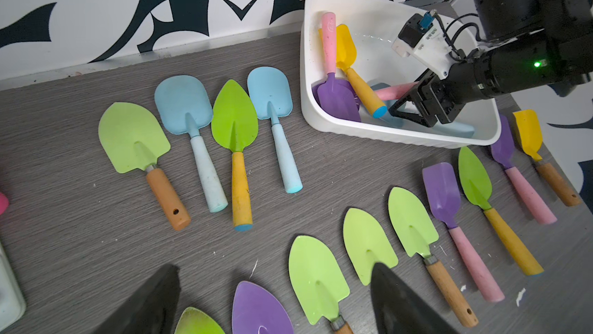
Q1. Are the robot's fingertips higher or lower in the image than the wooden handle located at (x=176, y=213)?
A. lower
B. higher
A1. A

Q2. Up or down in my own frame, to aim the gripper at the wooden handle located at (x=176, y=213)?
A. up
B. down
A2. B

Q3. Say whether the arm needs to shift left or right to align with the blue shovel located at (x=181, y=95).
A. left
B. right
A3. A

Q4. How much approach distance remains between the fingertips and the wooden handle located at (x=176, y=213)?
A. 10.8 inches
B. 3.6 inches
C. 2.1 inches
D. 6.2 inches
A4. D

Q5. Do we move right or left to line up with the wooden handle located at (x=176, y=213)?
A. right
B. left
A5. B

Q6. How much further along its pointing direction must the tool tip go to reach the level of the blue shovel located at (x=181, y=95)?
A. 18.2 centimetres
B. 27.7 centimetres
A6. B

